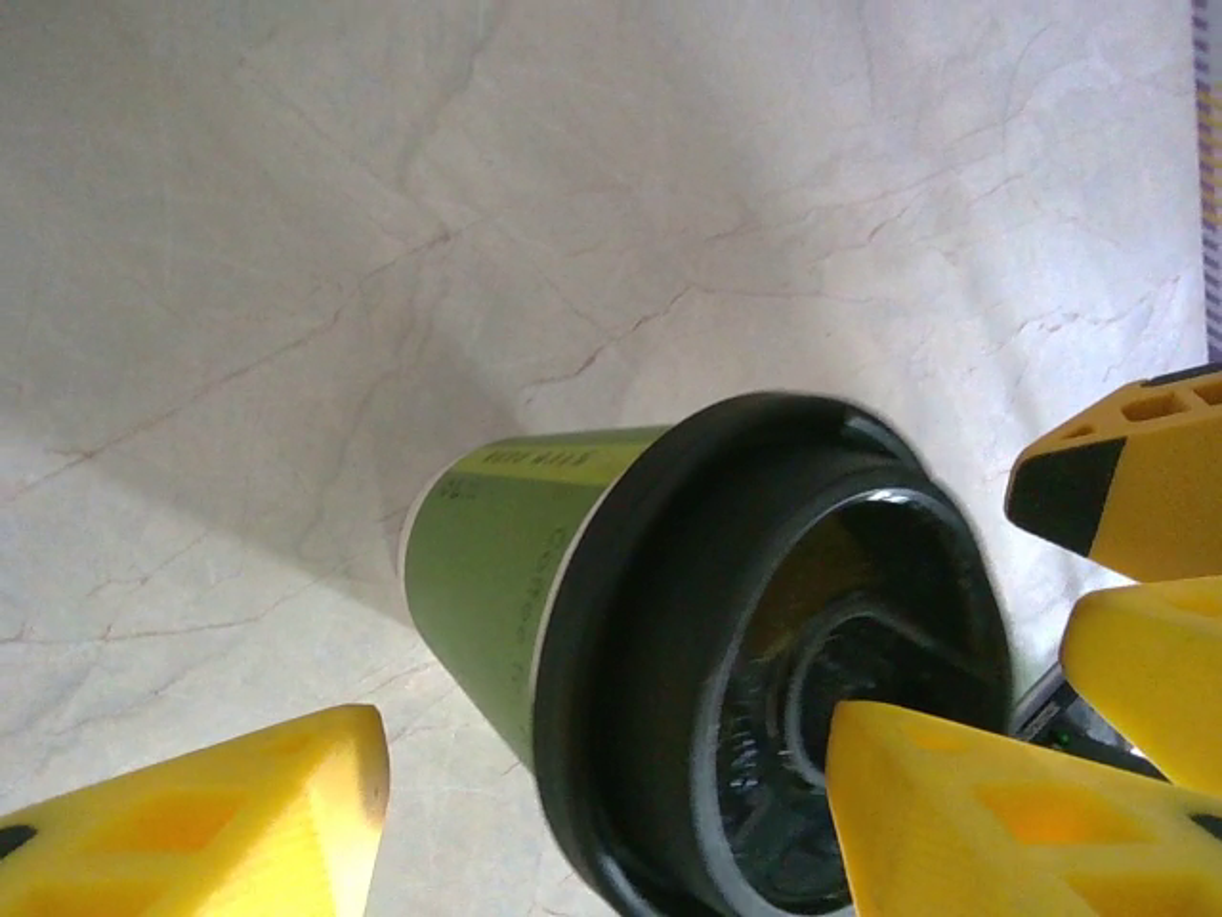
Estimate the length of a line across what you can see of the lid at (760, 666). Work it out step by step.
True size ≈ 7.3 cm
Edge pixels: (581, 870), (927, 477)
Size in the image = √((927 − 581)² + (870 − 477)²) = 524 px
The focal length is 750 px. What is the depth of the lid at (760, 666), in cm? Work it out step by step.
Depth = focal length × true size / size in the image = 750 × 7.3 / 524 = 10.4 cm
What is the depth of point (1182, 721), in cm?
9.7
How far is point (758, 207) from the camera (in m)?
0.252
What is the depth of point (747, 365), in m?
0.256
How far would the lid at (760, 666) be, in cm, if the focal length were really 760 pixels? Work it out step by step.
Depth = focal length × true size / size in the image = 760 × 7.3 / 524 = 10.6 cm
